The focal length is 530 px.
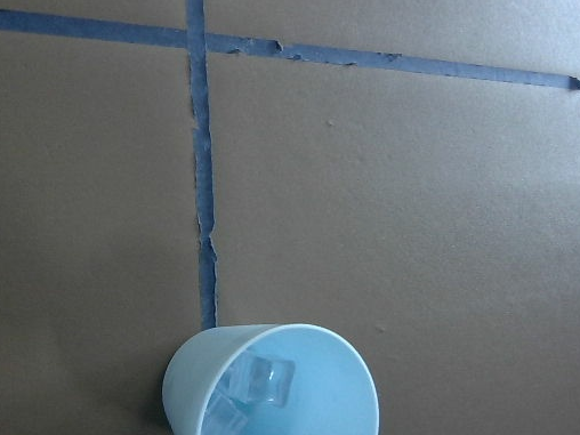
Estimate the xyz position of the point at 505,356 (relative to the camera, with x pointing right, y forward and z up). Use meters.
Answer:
(0.146, 0.367, -0.095)

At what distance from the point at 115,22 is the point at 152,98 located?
4.1 centimetres

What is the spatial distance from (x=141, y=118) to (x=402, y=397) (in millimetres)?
222

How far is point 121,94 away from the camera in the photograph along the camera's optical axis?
258 mm

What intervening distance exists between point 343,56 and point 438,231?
126 mm

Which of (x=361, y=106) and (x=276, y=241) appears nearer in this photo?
(x=276, y=241)

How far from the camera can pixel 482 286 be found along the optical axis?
1.188 feet

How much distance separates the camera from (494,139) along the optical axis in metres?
0.378

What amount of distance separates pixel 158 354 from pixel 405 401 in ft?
0.516

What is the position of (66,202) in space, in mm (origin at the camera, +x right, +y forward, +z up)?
(-103, 242, 7)

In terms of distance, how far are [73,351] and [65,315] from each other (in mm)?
17

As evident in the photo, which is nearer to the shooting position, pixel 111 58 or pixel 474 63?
pixel 111 58

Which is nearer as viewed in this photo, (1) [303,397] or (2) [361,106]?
(1) [303,397]

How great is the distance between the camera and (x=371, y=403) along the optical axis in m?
0.217

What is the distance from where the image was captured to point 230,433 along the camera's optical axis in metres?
0.259

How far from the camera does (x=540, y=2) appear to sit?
16.26 inches

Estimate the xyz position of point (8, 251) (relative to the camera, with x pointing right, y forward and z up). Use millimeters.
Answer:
(-124, 229, -15)

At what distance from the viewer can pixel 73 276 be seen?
0.241 meters

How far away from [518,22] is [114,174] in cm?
31.7

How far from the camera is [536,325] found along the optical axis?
384 mm

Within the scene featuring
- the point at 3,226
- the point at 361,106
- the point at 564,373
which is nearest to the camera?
the point at 3,226

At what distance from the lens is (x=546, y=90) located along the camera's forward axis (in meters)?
0.408

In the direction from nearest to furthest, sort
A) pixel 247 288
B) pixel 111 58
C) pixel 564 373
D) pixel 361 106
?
pixel 111 58
pixel 247 288
pixel 361 106
pixel 564 373
